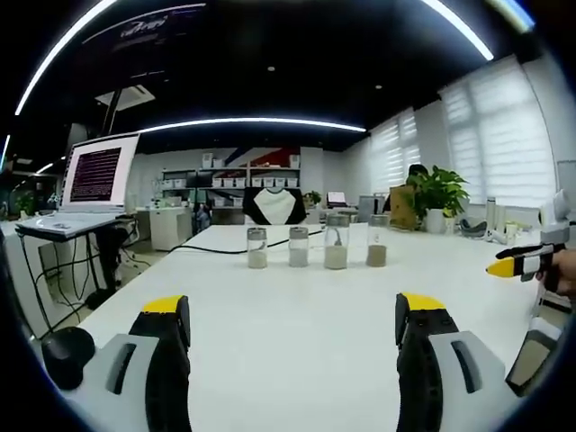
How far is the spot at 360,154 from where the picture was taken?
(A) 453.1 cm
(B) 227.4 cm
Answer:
(A) 453.1 cm
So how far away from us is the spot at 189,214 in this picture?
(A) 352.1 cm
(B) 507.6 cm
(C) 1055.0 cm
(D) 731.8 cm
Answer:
(A) 352.1 cm
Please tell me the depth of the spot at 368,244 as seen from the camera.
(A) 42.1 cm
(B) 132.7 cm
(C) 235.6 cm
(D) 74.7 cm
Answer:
(A) 42.1 cm
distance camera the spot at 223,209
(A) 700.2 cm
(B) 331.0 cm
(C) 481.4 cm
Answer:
(C) 481.4 cm
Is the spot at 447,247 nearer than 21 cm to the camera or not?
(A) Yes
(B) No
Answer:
(B) No
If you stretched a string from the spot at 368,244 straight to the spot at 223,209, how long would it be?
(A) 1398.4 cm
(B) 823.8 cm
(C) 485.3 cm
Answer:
(C) 485.3 cm
